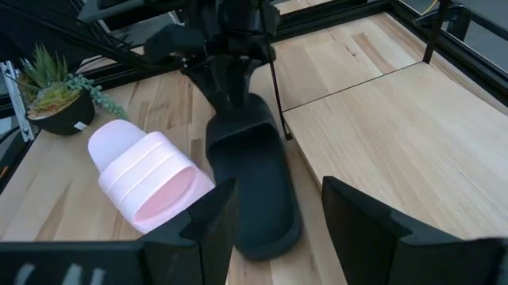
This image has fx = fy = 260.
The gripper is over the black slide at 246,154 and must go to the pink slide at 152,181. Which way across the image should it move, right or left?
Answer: left
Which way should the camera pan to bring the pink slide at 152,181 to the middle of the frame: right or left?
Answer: left
